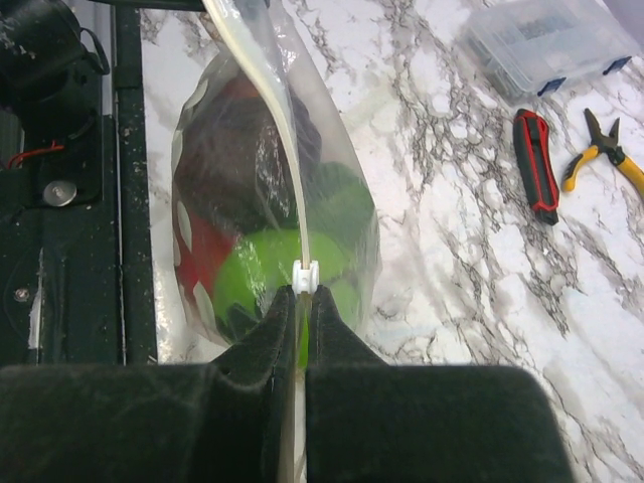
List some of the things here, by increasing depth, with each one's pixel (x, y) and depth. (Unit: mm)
1. green object: [340, 207], 190 mm
2. red object: [200, 262], 197 mm
3. red black utility knife: [530, 131], 465 mm
4. yellow black pliers: [609, 145], 479 mm
5. clear plastic organizer box: [526, 49], 499 mm

